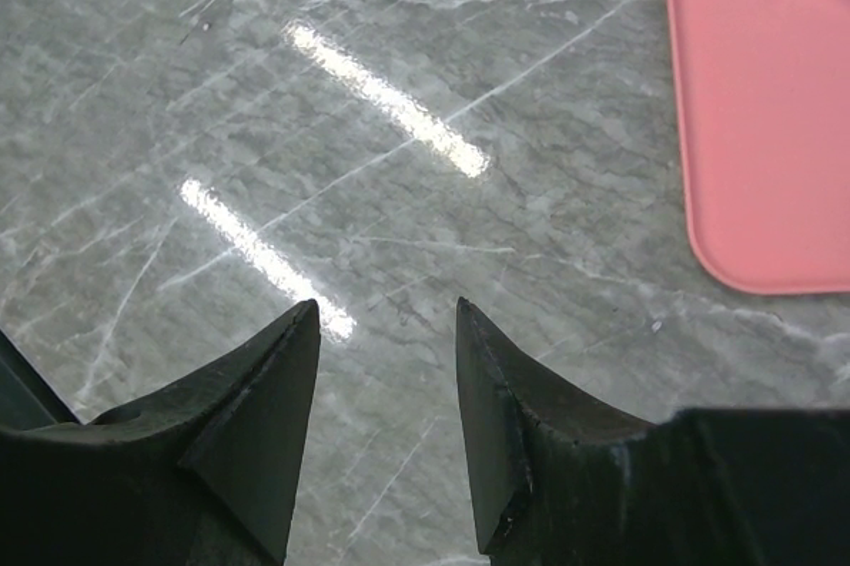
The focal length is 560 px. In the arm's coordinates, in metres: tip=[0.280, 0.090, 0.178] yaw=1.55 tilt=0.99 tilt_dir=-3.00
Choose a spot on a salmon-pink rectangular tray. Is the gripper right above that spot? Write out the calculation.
Salmon-pink rectangular tray: at (759, 23)
Spot straight below the gripper: (468, 307)
Gap right in the image ~ 0.152 m
Gap up in the image ~ 0.146 m
Image right, in the arm's axes = (cos(yaw), sin(yaw)) = (cos(1.55), sin(1.55)) = (0.021, 1.000)
Image up, in the arm's axes = (-sin(yaw), cos(yaw)) = (-1.000, 0.021)
Move = gap right * image right + gap up * image up = 0.152 * (0.021, 1.000) + 0.146 * (-1.000, 0.021) = (-0.143, 0.155) m
Target = tip + move = (0.280, 0.090) + (-0.143, 0.155) = (0.137, 0.245) m
Length of the move = sqrt((-0.143)**2 + 0.155**2) = 0.211 m
Lined up (within 0.02 m)? 0.211 >= 0.02, so no
